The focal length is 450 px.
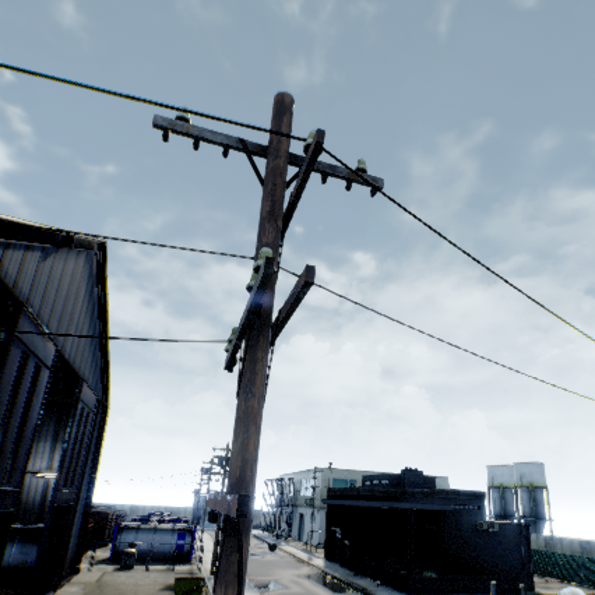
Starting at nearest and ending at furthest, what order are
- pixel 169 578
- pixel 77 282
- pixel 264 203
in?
pixel 264 203 → pixel 77 282 → pixel 169 578

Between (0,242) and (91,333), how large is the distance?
41.2ft

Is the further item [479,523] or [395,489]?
[395,489]

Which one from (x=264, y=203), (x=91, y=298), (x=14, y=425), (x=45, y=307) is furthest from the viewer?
(x=91, y=298)

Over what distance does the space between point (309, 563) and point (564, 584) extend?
75.4ft

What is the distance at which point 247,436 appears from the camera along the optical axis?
3.34 meters

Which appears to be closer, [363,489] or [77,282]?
[77,282]

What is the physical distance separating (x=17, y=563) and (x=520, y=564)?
3444 centimetres

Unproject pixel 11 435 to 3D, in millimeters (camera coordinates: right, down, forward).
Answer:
(-9210, 4583, 14911)

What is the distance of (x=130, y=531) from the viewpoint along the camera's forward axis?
3880 centimetres

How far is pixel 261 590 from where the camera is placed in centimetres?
2853

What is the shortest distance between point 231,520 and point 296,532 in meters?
70.3

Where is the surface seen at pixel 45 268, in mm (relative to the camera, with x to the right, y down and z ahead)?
(-8719, -852, 16646)

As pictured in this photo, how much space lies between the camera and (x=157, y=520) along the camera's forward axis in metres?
47.4

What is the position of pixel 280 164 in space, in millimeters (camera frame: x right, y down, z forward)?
(-138, -1228, 4440)

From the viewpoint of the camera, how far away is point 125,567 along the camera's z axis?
1267 inches

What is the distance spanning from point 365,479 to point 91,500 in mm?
27362

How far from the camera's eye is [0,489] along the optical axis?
14.5 meters

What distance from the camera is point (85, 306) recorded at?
22.8 meters

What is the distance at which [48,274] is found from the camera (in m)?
17.0

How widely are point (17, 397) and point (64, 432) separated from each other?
17.5 meters

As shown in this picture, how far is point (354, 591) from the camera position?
29.2 metres
